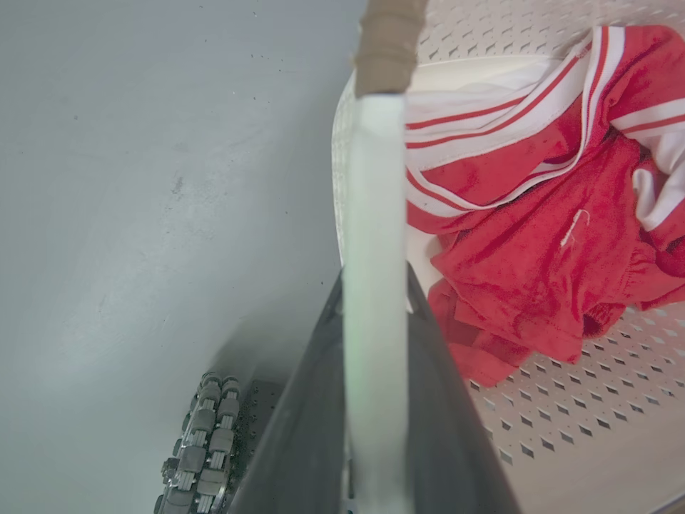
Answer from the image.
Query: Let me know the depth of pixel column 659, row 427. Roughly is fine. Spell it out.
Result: twenty centimetres
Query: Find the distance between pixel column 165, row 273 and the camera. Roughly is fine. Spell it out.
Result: twenty-seven centimetres
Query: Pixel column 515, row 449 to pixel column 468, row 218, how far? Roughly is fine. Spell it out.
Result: fifteen centimetres
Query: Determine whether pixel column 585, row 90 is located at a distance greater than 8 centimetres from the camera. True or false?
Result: true
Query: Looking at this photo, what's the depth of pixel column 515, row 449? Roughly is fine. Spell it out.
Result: twenty-one centimetres
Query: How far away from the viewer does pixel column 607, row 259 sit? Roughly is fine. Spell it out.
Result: twenty-one centimetres
